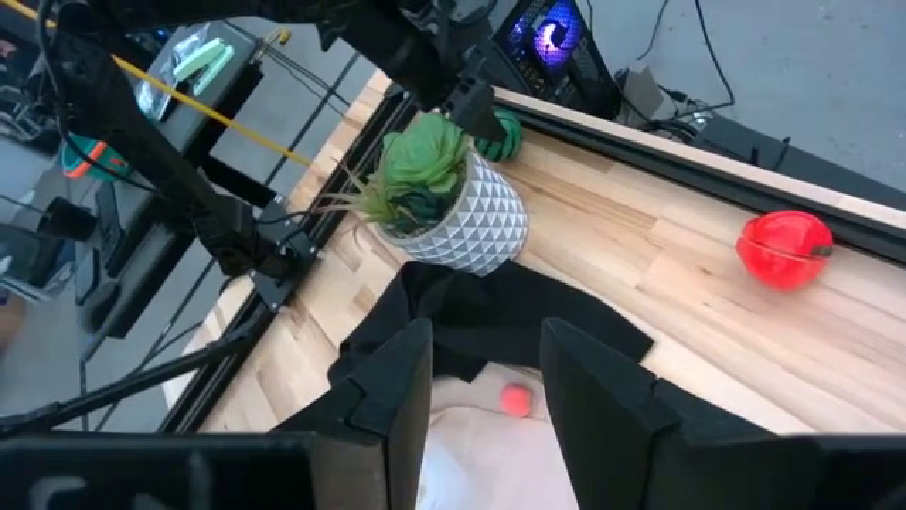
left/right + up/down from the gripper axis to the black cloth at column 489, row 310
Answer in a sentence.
It's 2.9 cm to the right and 16.6 cm down in the gripper's frame.
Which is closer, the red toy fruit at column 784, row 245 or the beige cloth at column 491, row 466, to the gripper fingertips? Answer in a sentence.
The hand is nearer to either the red toy fruit at column 784, row 245 or the beige cloth at column 491, row 466, and that one is the red toy fruit.
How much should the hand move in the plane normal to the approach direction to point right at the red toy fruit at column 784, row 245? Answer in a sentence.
It's 23.8 cm to the right and 5.6 cm down in the gripper's frame.
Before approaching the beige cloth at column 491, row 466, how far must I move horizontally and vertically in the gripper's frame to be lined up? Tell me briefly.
Move 2.9 cm to the right and 29.3 cm down.
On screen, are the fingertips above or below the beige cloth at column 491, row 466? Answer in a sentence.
The fingertips appear above the beige cloth at column 491, row 466 in the photo.
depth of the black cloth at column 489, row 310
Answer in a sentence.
The distance from the camera to the black cloth at column 489, row 310 comes out to 48.1 cm.
